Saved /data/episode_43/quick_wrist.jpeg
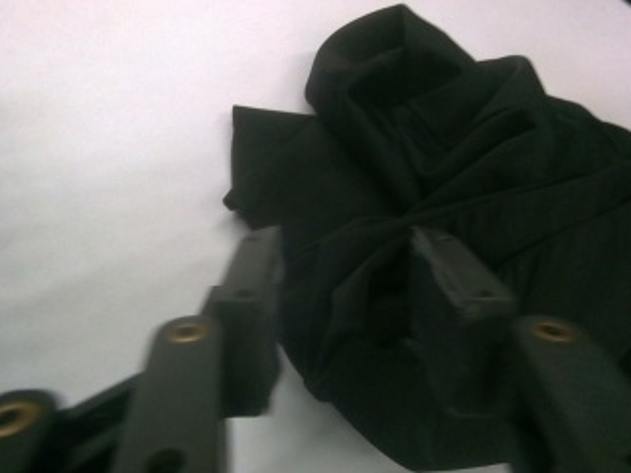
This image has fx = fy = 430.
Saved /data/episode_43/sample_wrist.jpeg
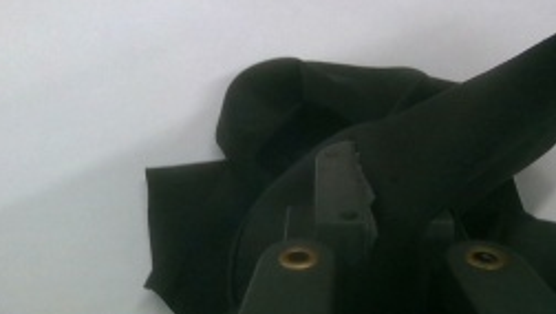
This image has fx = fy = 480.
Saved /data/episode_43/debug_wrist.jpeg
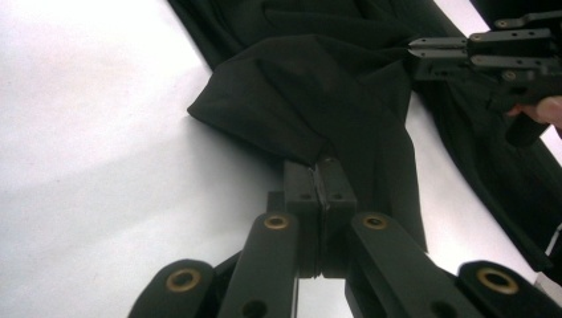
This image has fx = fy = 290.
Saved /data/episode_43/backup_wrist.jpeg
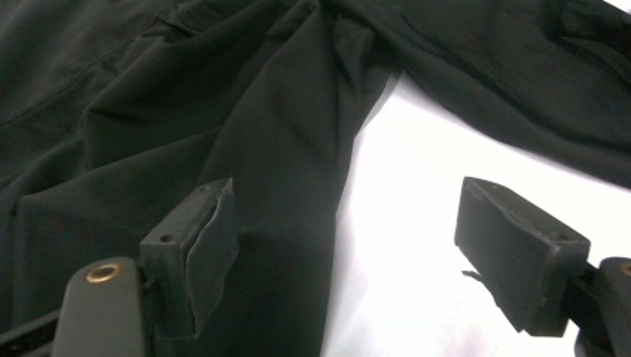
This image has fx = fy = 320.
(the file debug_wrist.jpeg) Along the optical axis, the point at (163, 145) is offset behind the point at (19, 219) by 37 mm.
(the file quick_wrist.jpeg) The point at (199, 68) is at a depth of 237 mm.
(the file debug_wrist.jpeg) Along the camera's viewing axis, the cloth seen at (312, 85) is 146 mm out.
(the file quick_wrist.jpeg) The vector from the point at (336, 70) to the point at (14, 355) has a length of 174 mm.
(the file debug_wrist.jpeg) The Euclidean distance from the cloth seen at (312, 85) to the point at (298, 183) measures 72 mm.
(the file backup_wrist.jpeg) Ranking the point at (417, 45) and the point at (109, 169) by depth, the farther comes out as the point at (417, 45).
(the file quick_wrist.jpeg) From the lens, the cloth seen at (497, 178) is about 184 mm away.
